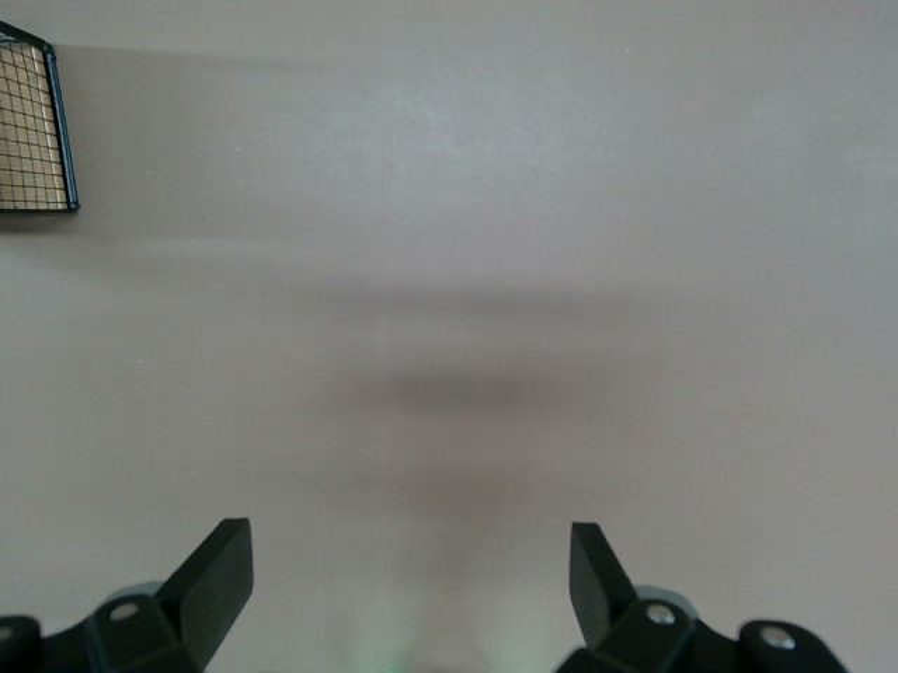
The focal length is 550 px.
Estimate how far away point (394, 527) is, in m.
0.639
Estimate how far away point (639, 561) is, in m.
0.647
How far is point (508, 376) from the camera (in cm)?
59.2
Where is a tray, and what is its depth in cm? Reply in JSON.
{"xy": [35, 133], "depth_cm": 51.1}
